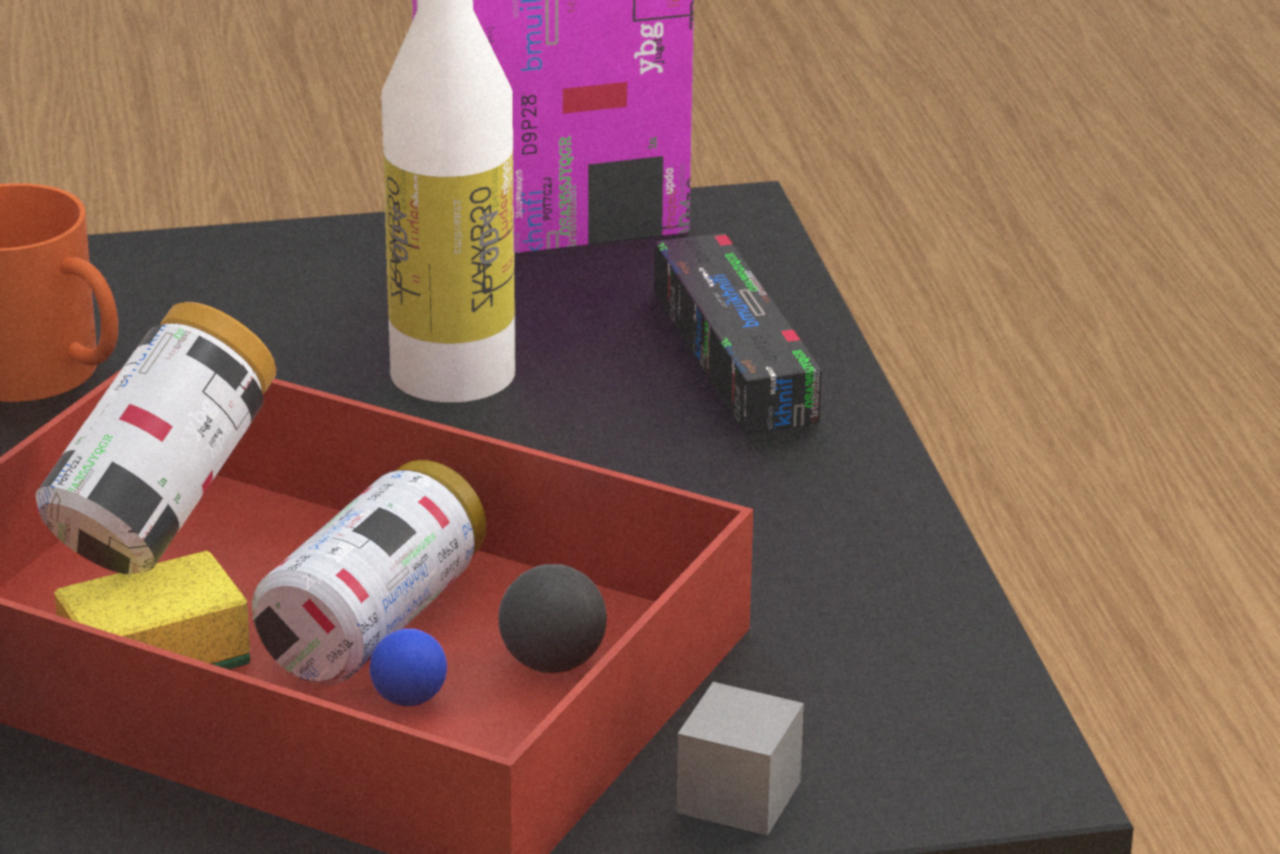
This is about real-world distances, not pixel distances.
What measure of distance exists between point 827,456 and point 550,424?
16.7 cm

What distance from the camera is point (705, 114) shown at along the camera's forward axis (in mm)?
4271

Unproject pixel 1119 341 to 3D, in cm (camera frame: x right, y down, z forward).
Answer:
(55.3, -9.9, 373.3)

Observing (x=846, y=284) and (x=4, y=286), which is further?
(x=846, y=284)

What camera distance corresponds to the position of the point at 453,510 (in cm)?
172.2

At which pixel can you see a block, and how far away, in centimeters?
[739, 758], 156.3 centimeters

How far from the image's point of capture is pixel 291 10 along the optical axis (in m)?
4.57

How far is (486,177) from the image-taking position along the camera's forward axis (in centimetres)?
188.4

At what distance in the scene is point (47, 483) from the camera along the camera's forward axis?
1.66m

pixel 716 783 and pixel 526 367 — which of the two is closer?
pixel 716 783

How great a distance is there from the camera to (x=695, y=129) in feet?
13.88

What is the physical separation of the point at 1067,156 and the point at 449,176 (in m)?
2.40

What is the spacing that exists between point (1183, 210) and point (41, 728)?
262.0cm

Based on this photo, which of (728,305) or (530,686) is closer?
(530,686)

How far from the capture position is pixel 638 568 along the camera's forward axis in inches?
68.86

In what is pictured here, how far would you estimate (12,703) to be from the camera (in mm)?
1644

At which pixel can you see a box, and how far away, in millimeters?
(737, 333), 1950 millimeters

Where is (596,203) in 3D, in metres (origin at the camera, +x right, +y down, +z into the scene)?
(-0.029, -0.146, 2.120)

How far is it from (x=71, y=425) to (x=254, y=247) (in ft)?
1.20
